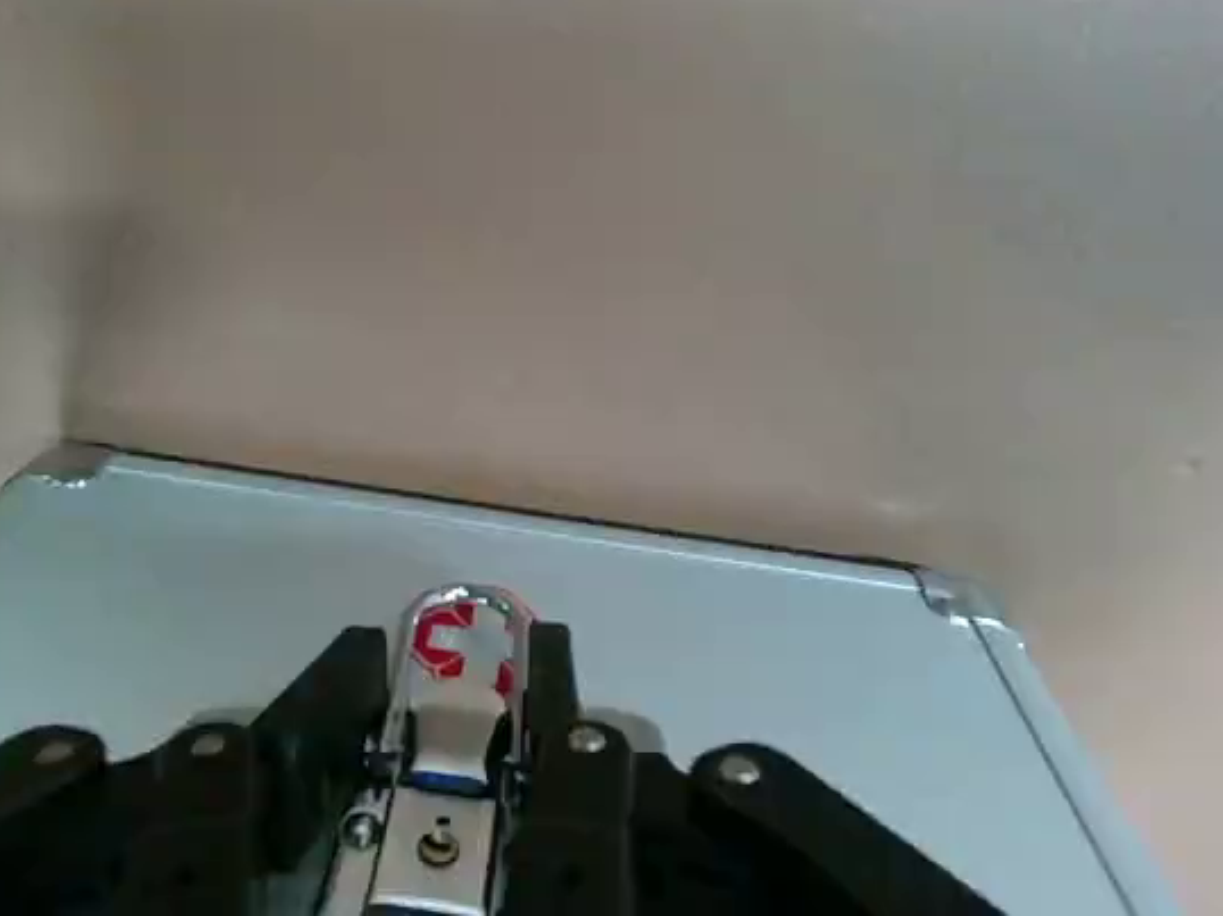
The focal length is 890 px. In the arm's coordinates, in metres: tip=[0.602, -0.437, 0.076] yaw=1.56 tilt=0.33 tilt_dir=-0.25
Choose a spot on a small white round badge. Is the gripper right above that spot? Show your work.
Small white round badge: pixel (455, 639)
Spot straight below the gripper: (452, 669)
Gap right in the picture ≈ -0.002 m
Gap up in the picture ≈ -0.004 m
Picture right, in the arm's axes = (cos(yaw), sin(yaw)) = (cos(1.56), sin(1.56)) = (0.011, 1.000)
Picture up, in the arm's axes = (-sin(yaw), cos(yaw)) = (-1.000, 0.011)
Move = gap right × picture right + gap up × picture up = -0.002 × (0.011, 1.000) + (-0.004) × (-1.000, 0.011) = (0.004, -0.002) m
Target = tip + move = (0.602, -0.437) + (0.004, -0.002) = (0.606, -0.439) m
Length of the move = √(0.004² + (-0.002)²) = 0.004 m
Lined up (within 0.02 m)? 0.004 < 0.02, so yes
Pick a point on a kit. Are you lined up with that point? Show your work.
Kit: pixel (749, 621)
Spot straight below the gripper: (452, 669)
Gap right in the picture ≈ 0.059 m
Gap up in the picture ≈ -0.019 m, ignoring height (the point only appears above the landing spot because of the viewpoint)
Picture right, in the arm's axes = (cos(yaw), sin(yaw)) = (cos(1.56), sin(1.56)) = (0.011, 1.000)
Picture up, in the arm's axes = (-sin(yaw), cos(yaw)) = (-1.000, 0.011)
Move = gap right × picture right + gap up × picture up = 0.059 × (0.011, 1.000) + (-0.019) × (-1.000, 0.011) = (0.020, 0.059) m
Target = tip + move = (0.602, -0.437) + (0.020, 0.059) = (0.622, -0.378) m
Length of the move = √(0.020² + 0.059²) = 0.062 m
Lined up (within 0.02 m)? 0.062 ≥ 0.02, so no
